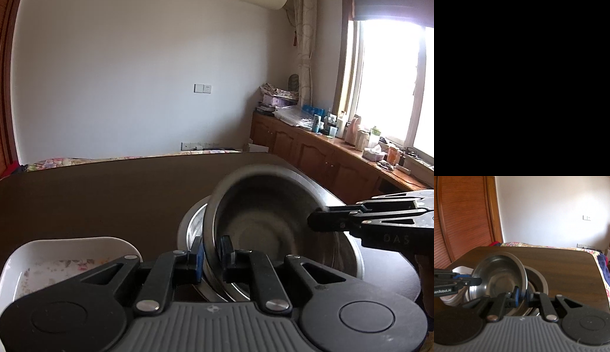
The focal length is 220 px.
(1) If I'm looking through this camera, how far away is the spot at (333, 189)?
Solution: About 125.8 centimeters.
(2) Could you tell me how far apart the white floral dish located at (65, 260) and the dark wooden table located at (94, 199) really are?
Solution: About 12.1 centimeters.
(3) So how far away from us is the dark wooden table located at (94, 199) in this picture?
Solution: About 27.2 centimeters.
(4) is the white floral dish located at (65, 260) further away than 9 centimeters from cam
Return a boolean.
Solution: True
(5) Which is closer to the camera if you compare the spot at (170, 114) and the steel bowl located at (271, 216)?
Solution: The steel bowl located at (271, 216).
(6) how far the steel bowl located at (271, 216) from the spot at (75, 179)
Solution: About 31.7 centimeters.
